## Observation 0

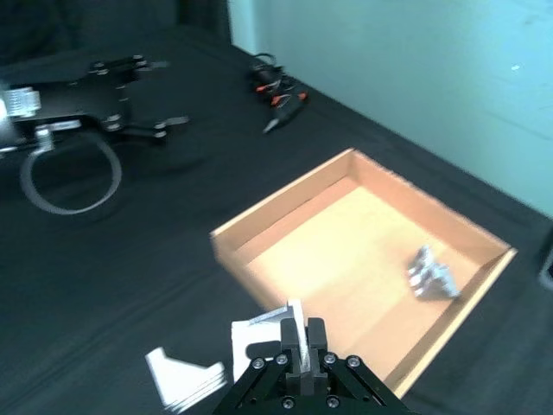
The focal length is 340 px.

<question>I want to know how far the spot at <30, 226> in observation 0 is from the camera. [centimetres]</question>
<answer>It's roughly 36.4 cm from the lens.</answer>
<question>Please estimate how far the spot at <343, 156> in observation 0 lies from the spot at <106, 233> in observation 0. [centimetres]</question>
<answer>That's roughly 27.8 cm.</answer>
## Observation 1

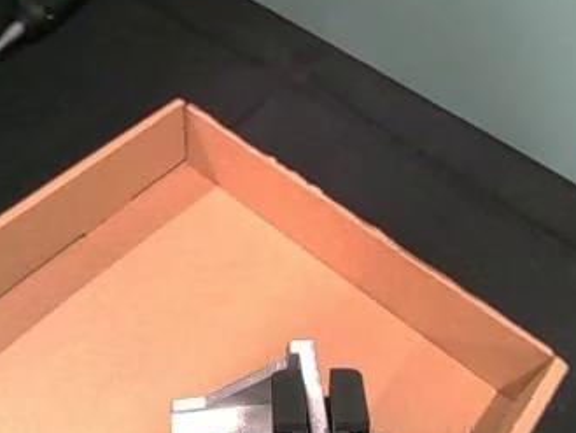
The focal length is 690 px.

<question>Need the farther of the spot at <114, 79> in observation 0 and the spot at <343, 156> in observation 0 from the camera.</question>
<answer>The spot at <343, 156> in observation 0 is farther.</answer>
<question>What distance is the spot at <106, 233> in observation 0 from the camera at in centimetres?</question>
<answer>Somewhere near 36.1 cm.</answer>
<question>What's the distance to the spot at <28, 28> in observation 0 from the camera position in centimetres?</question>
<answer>68.4 cm, roughly.</answer>
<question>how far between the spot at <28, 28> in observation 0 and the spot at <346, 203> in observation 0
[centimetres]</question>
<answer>About 74.3 cm.</answer>
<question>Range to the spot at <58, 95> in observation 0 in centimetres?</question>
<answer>Its depth is about 31.4 cm.</answer>
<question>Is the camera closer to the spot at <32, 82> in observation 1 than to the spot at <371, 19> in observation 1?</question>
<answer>Yes.</answer>
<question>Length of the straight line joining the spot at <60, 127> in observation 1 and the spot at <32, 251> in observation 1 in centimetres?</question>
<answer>Best guess: 9.2 cm.</answer>
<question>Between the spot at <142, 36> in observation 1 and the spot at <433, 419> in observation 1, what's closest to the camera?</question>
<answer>Pretty sure it's the spot at <433, 419> in observation 1.</answer>
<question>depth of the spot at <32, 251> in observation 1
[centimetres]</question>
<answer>29.5 cm.</answer>
